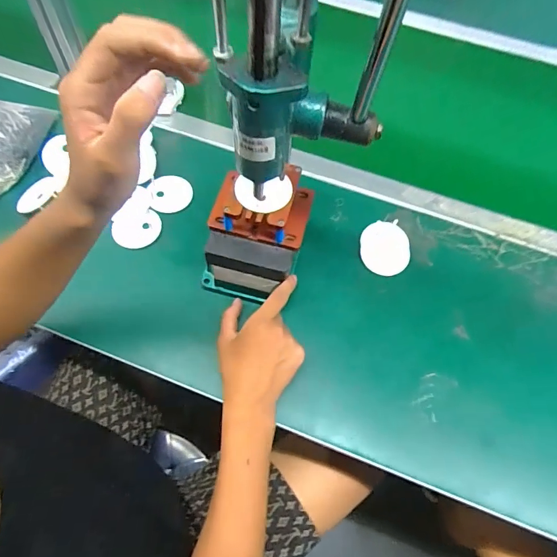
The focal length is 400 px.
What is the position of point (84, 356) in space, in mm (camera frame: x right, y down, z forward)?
(-293, 118, 597)

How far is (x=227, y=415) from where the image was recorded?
1.350 feet

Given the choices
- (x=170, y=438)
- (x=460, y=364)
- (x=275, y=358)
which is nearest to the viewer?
(x=275, y=358)

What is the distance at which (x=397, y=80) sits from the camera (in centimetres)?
67.4

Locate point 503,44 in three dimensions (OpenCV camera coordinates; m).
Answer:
(0.420, -0.438, 0.764)

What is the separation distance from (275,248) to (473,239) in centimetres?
29.3

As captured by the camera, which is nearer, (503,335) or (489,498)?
(489,498)

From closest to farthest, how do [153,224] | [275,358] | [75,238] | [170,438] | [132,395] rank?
[75,238], [275,358], [153,224], [132,395], [170,438]

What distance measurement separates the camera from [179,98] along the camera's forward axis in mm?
653

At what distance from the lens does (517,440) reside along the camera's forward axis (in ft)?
1.516

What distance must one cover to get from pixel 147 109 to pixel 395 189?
0.440 meters

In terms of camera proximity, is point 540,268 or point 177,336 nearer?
point 177,336

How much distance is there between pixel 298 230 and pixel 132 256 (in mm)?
222

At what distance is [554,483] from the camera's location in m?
0.441

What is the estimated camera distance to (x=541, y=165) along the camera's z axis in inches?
27.14

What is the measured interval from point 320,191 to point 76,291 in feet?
1.163

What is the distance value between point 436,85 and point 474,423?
567 millimetres

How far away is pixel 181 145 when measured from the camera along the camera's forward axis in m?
0.613

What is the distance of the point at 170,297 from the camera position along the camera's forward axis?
19.83 inches

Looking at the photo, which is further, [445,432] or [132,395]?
[132,395]

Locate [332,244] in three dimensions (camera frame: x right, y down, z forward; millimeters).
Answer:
(74, -47, 554)

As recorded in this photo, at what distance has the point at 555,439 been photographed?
46.9cm

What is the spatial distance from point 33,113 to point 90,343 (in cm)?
36.9
